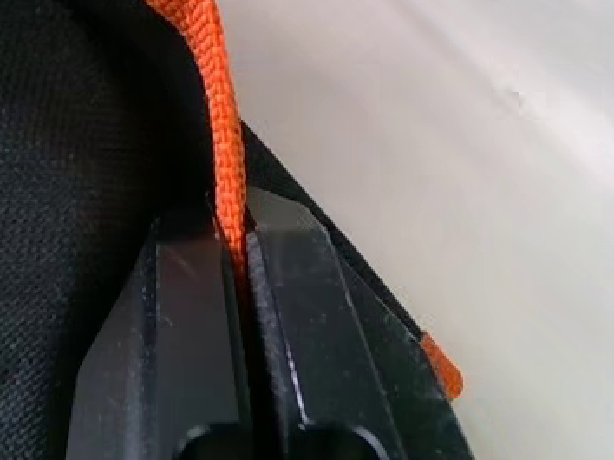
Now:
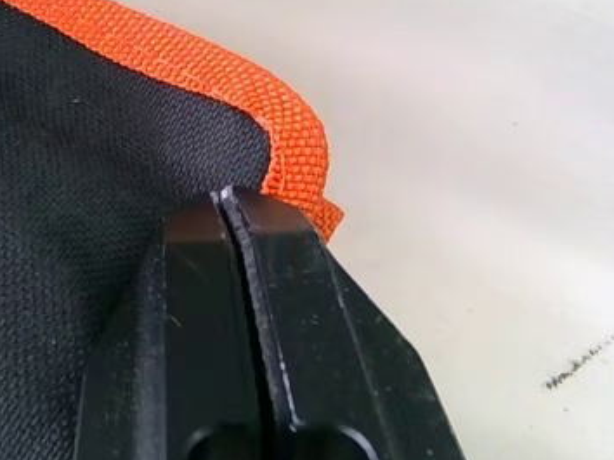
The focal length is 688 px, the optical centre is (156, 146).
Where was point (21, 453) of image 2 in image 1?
on the gripper
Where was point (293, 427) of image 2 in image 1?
on the gripper
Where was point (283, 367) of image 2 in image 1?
on the gripper
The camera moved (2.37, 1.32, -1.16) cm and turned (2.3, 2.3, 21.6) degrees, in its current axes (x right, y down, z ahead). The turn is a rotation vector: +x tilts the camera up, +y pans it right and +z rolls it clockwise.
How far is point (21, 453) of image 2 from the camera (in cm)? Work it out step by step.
Match in image 1: it moves with the camera, so can't triangulate
Estimated depth ≈ 7.8 cm
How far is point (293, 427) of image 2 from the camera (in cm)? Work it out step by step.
Match in image 1: it moves with the camera, so can't triangulate
Estimated depth ≈ 5.7 cm
